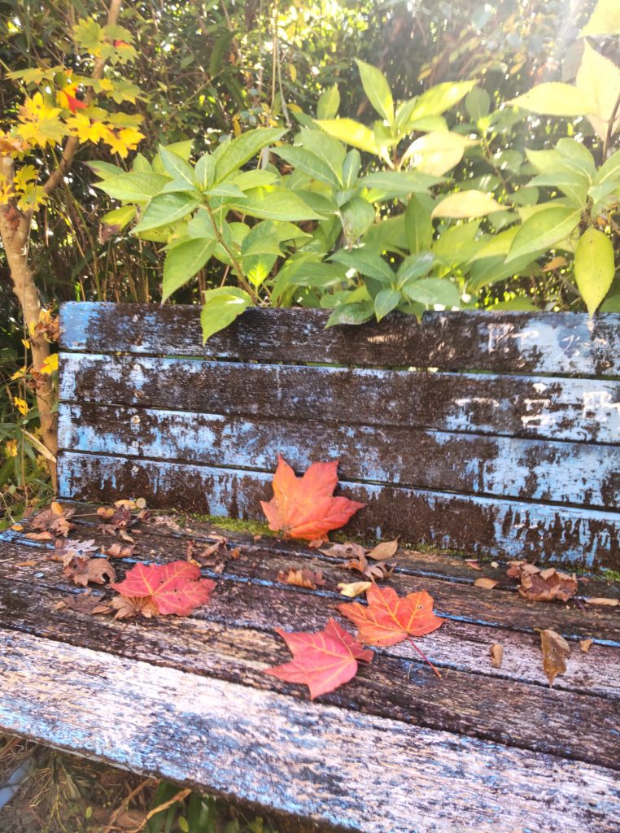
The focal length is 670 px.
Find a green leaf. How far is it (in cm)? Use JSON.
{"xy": [275, 205], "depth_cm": 73.7}
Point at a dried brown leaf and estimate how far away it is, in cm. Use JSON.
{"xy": [553, 654], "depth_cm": 60.5}
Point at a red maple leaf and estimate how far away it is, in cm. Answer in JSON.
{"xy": [320, 659], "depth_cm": 58.8}
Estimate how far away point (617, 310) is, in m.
0.741
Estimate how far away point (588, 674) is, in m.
0.586
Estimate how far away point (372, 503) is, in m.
0.851
